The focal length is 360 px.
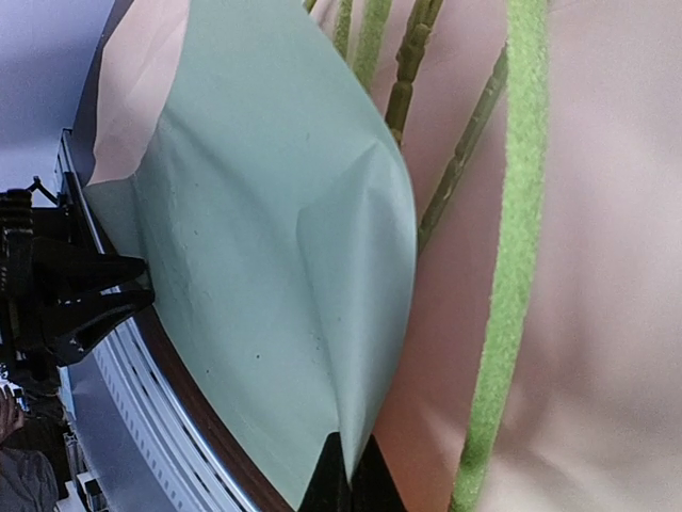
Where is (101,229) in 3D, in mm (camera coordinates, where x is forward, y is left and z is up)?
(291, 233, 23)

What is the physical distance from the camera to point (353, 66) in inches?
4.76

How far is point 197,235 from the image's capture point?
0.594 ft

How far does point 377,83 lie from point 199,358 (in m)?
0.17

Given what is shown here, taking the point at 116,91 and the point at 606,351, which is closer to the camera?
the point at 606,351

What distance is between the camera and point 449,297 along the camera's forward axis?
0.356ft

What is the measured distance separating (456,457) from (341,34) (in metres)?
0.16

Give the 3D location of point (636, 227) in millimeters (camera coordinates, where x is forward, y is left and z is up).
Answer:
(75, -78, 7)

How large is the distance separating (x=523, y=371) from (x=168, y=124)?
0.730ft

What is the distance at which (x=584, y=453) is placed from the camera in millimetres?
83

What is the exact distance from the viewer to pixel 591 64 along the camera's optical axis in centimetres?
7.8

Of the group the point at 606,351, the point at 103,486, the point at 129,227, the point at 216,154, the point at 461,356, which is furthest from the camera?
the point at 103,486

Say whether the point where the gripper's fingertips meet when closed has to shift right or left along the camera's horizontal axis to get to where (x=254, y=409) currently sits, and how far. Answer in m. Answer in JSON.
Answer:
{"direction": "left", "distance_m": 0.047}

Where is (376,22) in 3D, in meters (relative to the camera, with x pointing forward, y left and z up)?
(0.114, -0.011, 0.085)

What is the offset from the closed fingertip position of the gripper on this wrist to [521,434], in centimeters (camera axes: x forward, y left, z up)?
(0.3, -5.4, -0.3)

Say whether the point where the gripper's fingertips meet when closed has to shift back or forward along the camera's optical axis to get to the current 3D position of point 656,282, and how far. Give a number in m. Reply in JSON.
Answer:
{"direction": "back", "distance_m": 0.020}

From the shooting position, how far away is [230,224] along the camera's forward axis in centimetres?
16.4

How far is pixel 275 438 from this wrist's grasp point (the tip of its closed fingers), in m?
0.08

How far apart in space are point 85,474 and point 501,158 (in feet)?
2.79

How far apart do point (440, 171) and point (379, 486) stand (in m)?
0.09

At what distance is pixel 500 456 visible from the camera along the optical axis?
0.325ft

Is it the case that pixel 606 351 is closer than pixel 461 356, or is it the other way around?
pixel 606 351

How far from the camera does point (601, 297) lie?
82 millimetres

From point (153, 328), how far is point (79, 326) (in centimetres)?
6.7

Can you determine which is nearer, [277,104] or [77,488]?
[277,104]

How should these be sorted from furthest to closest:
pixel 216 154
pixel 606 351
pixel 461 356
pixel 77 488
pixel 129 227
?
1. pixel 77 488
2. pixel 129 227
3. pixel 216 154
4. pixel 461 356
5. pixel 606 351

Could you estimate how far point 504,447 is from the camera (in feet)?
0.32
